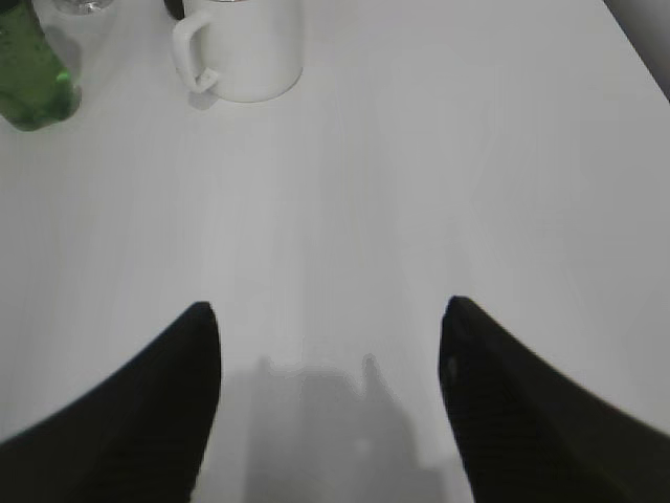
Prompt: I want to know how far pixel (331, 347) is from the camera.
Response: about 10.9 inches

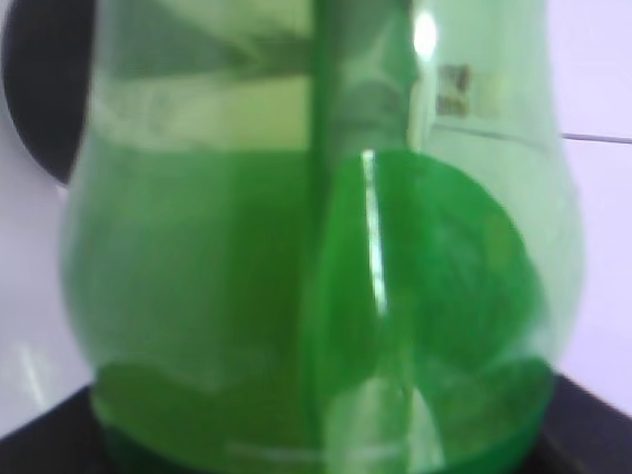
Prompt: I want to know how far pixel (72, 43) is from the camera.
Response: about 6.3 inches

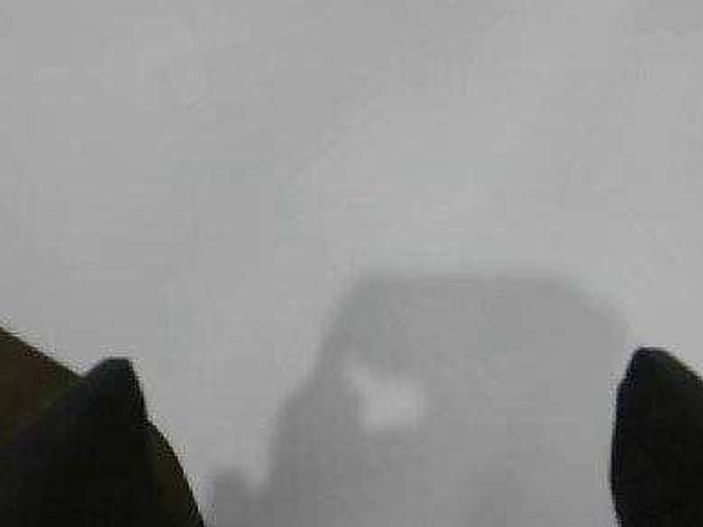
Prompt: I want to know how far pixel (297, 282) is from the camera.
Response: about 10.4 inches

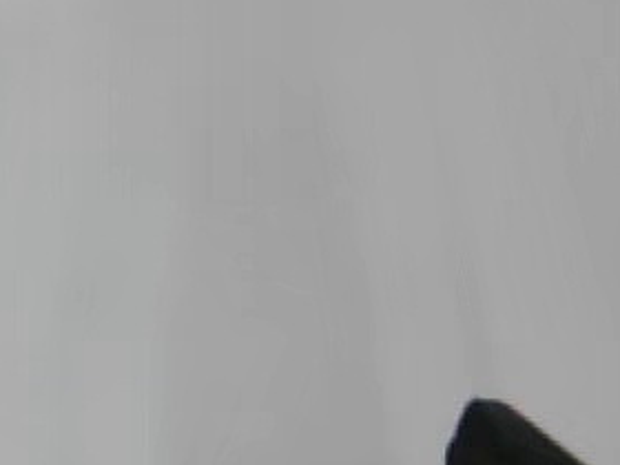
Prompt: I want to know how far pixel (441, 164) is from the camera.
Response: about 13.8 inches

